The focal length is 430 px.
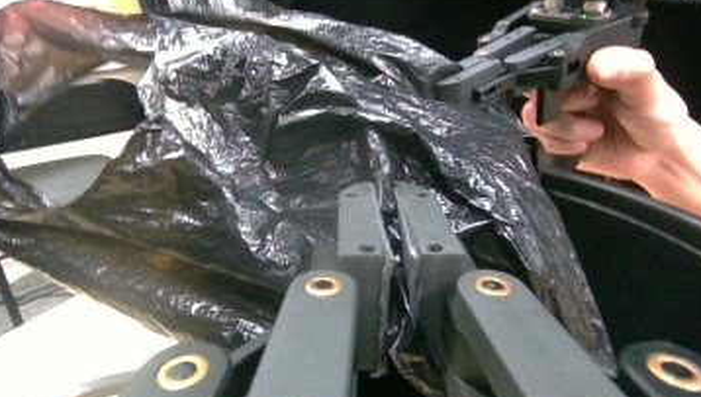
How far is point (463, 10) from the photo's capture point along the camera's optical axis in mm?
1193

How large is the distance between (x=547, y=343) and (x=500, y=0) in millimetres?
1265

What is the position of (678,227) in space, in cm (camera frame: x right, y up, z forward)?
(17.7, -1.6, 23.1)

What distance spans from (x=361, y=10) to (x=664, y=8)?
2.668 feet

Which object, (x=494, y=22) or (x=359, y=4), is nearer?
(x=494, y=22)

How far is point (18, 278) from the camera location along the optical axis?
4.893ft

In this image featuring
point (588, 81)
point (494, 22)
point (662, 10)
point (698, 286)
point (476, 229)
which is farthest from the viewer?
point (494, 22)

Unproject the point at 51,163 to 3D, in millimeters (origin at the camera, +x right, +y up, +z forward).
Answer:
(-981, 116, 1366)

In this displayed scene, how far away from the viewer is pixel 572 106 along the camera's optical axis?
0.889ft

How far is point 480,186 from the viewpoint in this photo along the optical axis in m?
0.108

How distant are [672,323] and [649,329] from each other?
14mm

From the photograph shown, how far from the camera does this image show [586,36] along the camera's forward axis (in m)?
0.233

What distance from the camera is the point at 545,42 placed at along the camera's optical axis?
0.811 feet

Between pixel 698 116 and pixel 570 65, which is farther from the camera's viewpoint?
pixel 698 116

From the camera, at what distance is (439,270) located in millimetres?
79

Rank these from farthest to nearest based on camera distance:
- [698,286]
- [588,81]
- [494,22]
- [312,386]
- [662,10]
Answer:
1. [494,22]
2. [662,10]
3. [588,81]
4. [698,286]
5. [312,386]

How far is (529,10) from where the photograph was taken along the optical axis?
27.4 centimetres

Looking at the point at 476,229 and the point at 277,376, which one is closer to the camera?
the point at 277,376

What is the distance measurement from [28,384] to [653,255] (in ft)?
1.767

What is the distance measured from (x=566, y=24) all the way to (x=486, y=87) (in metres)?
0.075

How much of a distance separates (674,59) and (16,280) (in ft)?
6.888

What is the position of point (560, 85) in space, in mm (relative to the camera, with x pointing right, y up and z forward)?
(115, 62, 233)

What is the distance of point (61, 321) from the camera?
483mm
